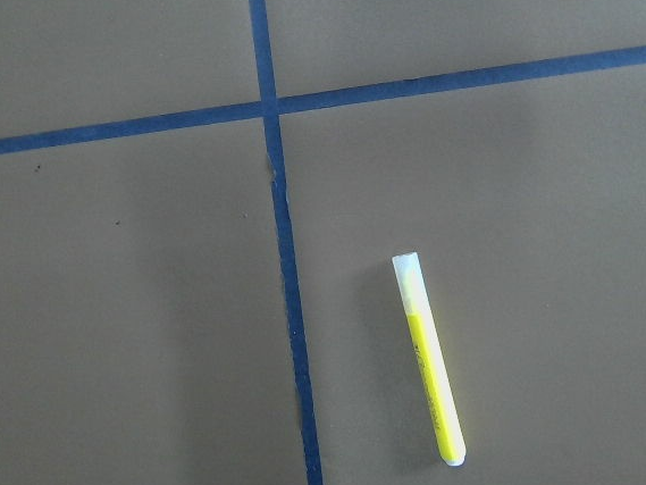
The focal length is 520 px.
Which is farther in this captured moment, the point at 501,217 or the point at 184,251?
the point at 184,251

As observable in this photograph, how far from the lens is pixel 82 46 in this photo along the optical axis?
34.1cm

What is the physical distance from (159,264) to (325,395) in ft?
0.45

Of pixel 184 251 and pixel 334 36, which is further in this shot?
pixel 184 251

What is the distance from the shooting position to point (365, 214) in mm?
327

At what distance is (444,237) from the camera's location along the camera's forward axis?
0.32 metres

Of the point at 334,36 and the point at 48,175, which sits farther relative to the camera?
the point at 48,175

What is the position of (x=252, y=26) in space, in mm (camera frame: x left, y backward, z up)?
(44, -327, 134)

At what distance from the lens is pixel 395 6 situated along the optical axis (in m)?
0.32

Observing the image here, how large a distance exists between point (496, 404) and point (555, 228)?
0.12 m

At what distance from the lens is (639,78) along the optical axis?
0.30m

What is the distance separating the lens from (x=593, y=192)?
0.31 m

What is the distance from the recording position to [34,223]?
0.35 m

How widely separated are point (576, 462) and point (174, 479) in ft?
0.85

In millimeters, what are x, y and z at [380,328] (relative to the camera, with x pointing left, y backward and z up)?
(-37, -331, -54)

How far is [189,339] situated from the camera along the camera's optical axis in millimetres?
347

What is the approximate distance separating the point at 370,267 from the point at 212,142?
12.8 centimetres

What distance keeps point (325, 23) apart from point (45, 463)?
0.35 meters

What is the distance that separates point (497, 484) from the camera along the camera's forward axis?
328 mm

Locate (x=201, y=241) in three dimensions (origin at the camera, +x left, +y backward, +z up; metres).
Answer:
(0.078, -0.341, 0.001)

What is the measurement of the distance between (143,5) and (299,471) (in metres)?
0.32
